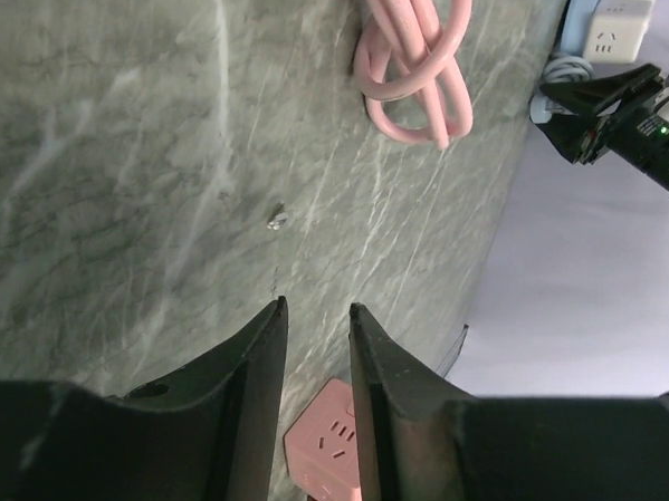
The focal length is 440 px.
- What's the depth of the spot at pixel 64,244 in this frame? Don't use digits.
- One hundred twelve millimetres
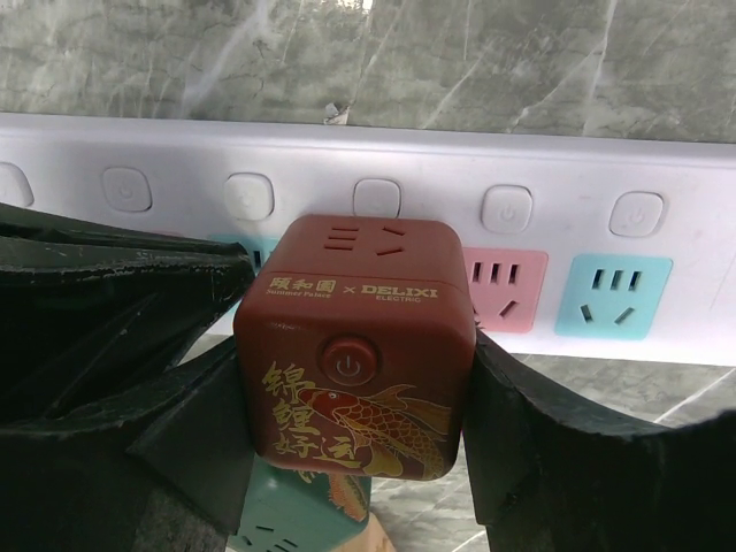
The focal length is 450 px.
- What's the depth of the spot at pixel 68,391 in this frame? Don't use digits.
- One hundred eight millimetres
